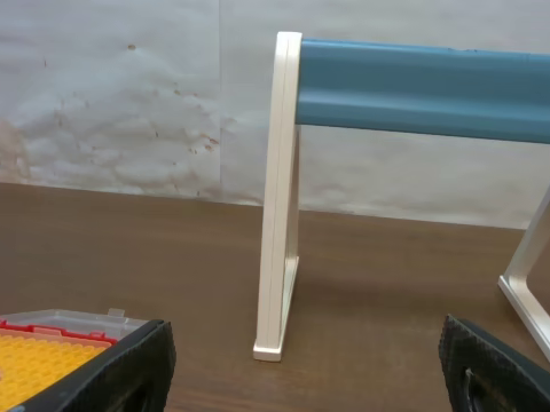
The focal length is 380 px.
Question: quick check: the spot at [56, 299] or the spot at [497, 256] closer to cam? Format: JSON
Answer: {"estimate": "spot at [56, 299]"}

Question: quick check: the spot at [103, 100] or the spot at [238, 263] closer to cam? Format: JSON
Answer: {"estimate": "spot at [238, 263]"}

Question: quick check: the spot at [397, 201] or the spot at [392, 108] closer to cam? Format: JSON
Answer: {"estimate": "spot at [392, 108]"}

Question: Find the depth of the spot at [406, 238]. Report lengths in metres. Format: JSON
Answer: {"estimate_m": 0.569}

